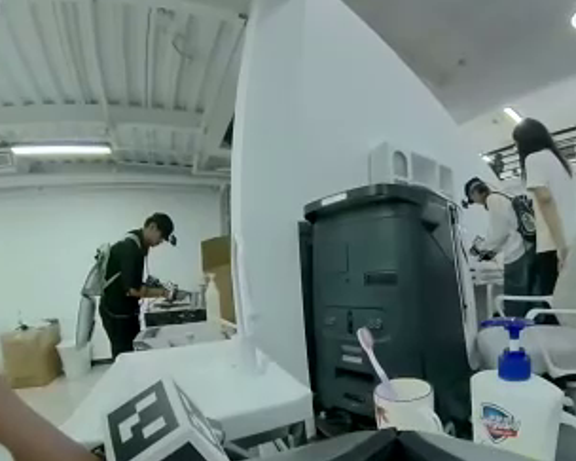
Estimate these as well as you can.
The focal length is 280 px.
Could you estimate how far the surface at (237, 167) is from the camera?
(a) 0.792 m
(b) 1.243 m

(b) 1.243 m

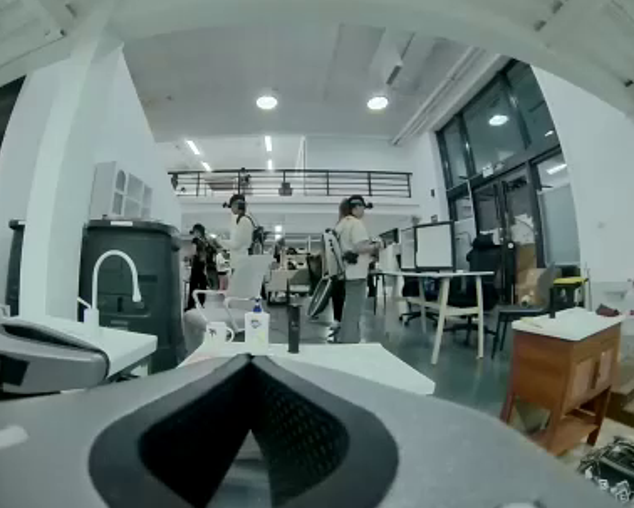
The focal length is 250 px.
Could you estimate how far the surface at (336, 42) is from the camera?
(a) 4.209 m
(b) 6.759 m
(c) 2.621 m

(a) 4.209 m

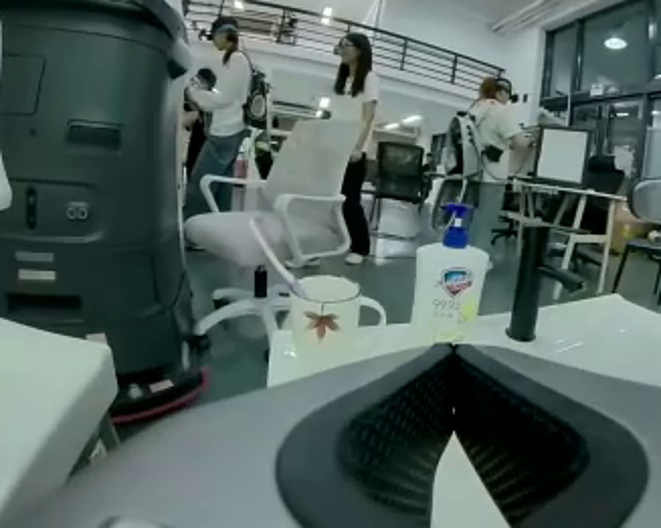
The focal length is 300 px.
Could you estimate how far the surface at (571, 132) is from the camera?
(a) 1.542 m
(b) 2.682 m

(a) 1.542 m

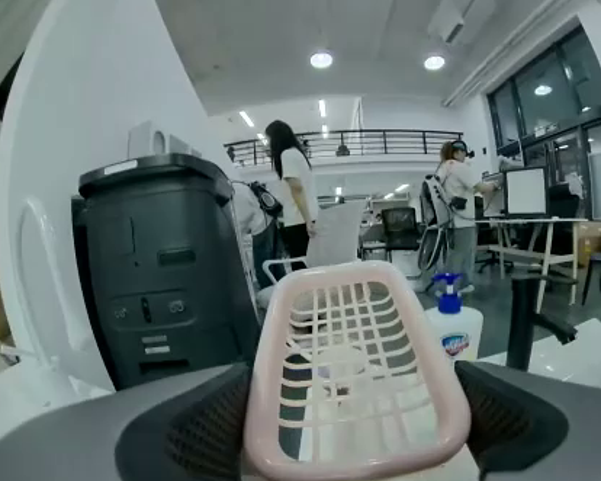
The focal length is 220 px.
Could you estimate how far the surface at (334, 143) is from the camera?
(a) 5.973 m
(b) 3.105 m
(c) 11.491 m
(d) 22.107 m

(a) 5.973 m

